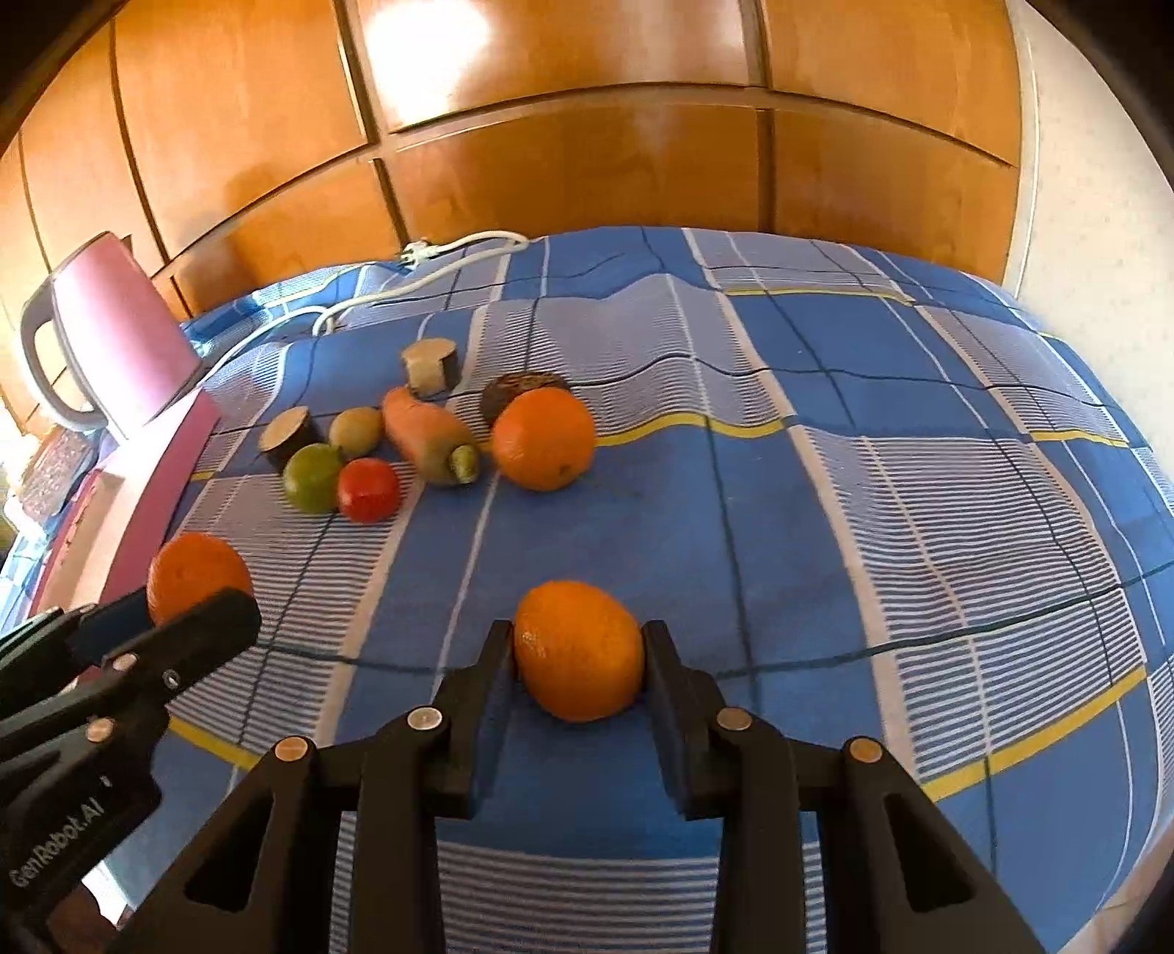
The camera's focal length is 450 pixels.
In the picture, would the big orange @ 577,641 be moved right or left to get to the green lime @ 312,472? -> left
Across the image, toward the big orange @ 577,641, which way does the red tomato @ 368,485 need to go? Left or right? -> right
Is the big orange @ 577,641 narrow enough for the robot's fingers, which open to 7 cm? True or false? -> true
